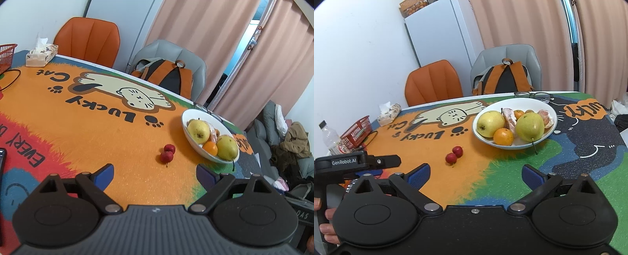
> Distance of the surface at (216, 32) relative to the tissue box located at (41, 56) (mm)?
1571 millimetres
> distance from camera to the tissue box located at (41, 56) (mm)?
333 millimetres
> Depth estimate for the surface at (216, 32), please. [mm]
1199 millimetres
